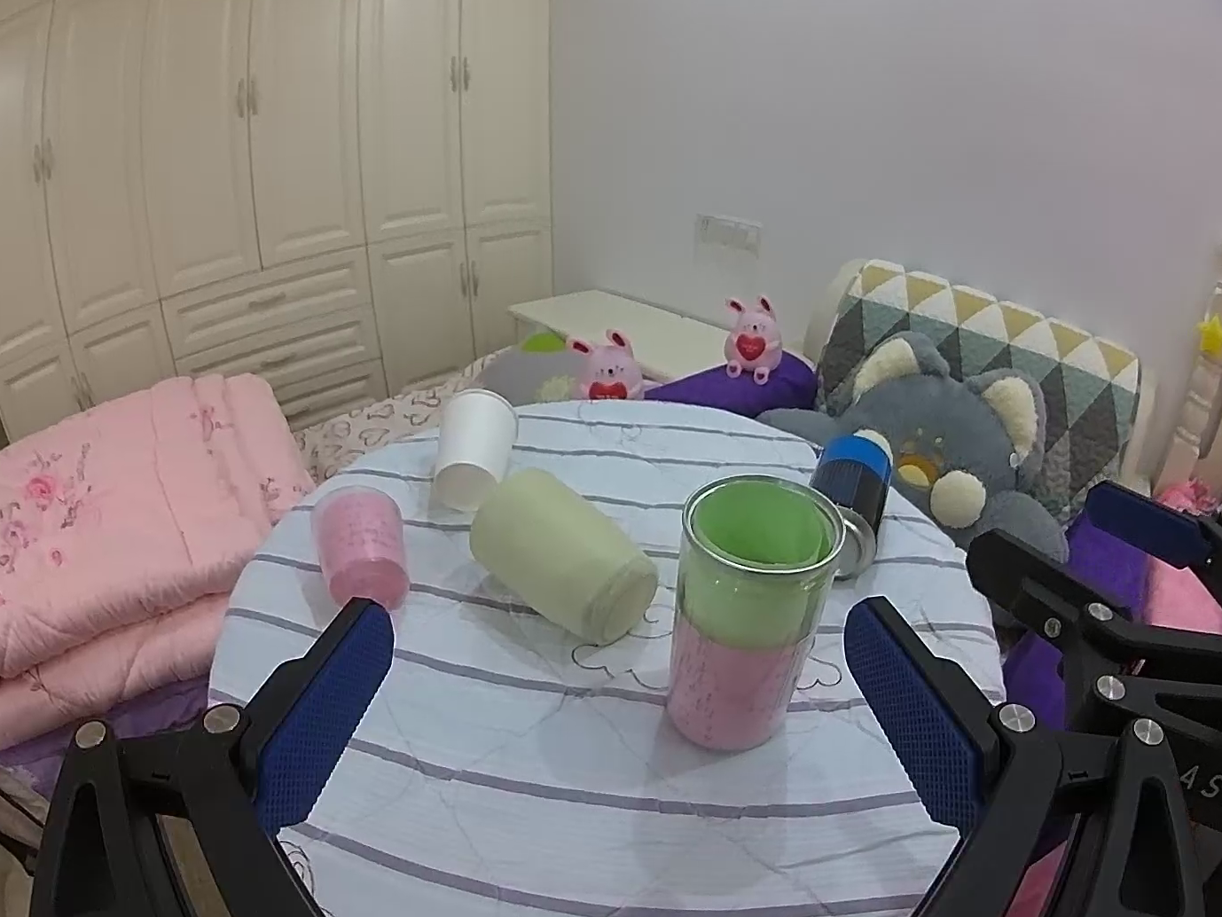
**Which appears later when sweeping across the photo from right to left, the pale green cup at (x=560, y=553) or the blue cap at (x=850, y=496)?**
the pale green cup

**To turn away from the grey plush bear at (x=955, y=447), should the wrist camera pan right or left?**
left

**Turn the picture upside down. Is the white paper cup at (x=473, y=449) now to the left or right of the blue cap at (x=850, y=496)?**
right

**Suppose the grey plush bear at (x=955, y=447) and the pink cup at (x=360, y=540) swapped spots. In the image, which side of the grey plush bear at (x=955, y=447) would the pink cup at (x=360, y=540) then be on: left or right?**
right

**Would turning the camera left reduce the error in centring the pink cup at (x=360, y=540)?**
yes

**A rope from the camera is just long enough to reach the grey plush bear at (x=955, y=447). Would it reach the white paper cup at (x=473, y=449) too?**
yes

